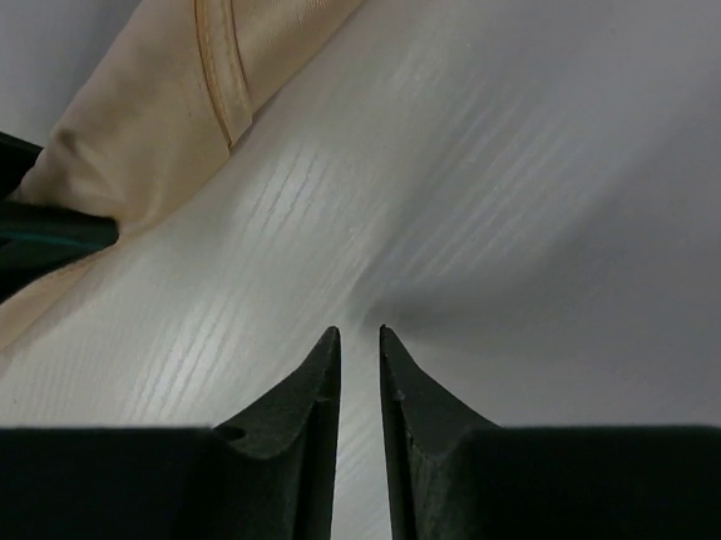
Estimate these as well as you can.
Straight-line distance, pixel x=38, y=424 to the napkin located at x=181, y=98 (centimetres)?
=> 21.7 cm
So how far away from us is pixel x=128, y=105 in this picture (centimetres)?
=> 13.8 cm
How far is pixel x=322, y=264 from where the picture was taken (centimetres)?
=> 16.1 cm
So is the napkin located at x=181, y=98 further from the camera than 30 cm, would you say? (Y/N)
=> N
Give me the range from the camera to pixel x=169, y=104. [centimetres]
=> 13.8 cm
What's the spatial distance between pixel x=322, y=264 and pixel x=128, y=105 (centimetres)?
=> 7.4 cm
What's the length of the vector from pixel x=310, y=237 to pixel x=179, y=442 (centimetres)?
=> 12.7 cm
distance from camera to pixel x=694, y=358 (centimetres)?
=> 12.9 cm
